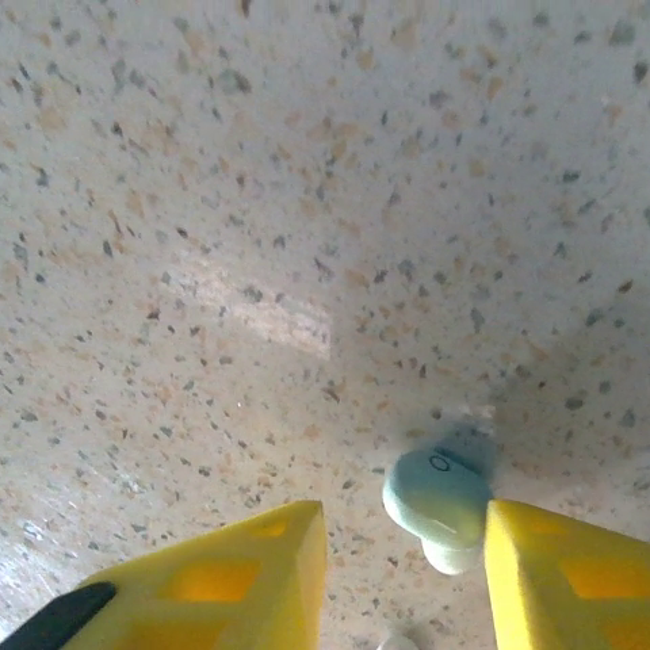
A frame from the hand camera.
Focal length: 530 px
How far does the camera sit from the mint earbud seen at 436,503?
94 millimetres
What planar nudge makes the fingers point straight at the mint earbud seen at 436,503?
right by 6 millimetres / up by 3 millimetres
